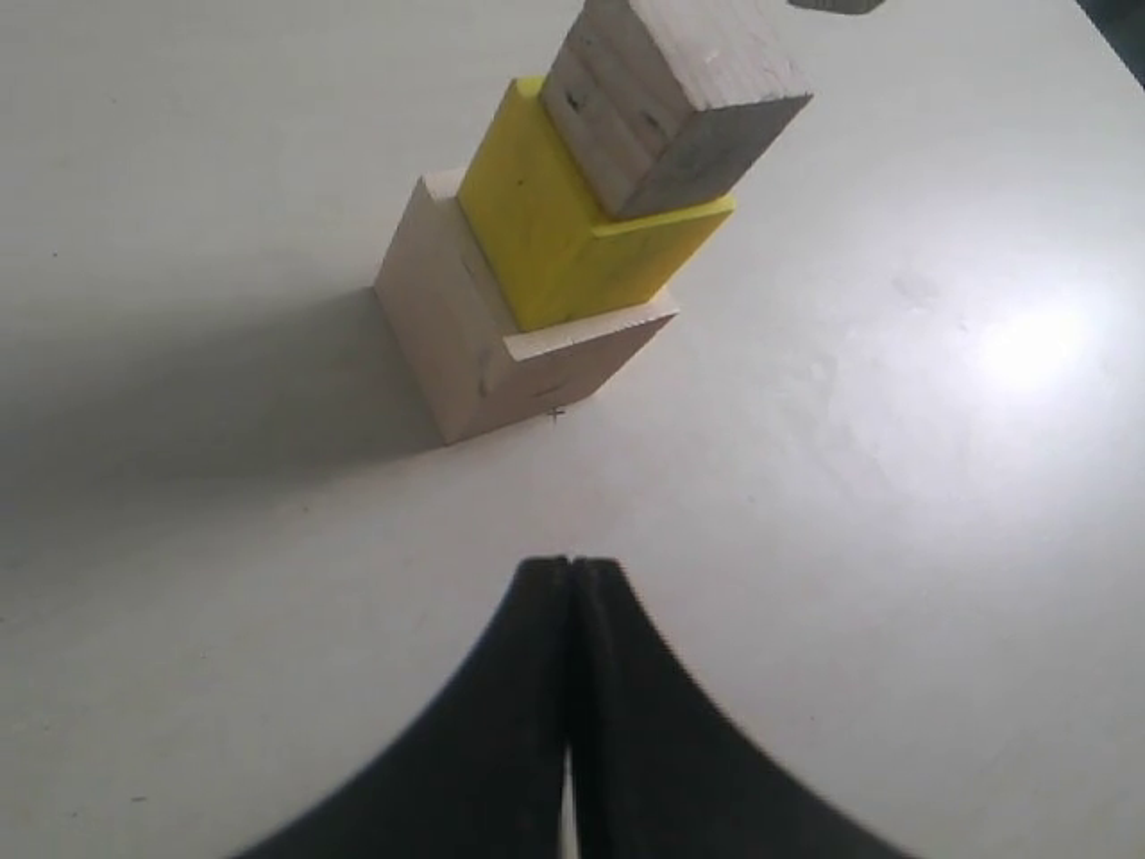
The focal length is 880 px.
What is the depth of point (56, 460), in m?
0.306
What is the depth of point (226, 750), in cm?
29.1
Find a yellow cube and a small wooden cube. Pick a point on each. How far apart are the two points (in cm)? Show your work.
Yellow cube: pixel (569, 263), depth ≈ 27.7 cm
Small wooden cube: pixel (487, 376), depth ≈ 32.1 cm
Gap across the image ≈ 4.6 cm
Depth gap = 32.1 − 27.7 = 4.4 cm
Distance = √(gap across the image² + depth gap²) = √(4.6² + 4.4²) = 6.4 cm
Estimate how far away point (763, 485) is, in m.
0.428
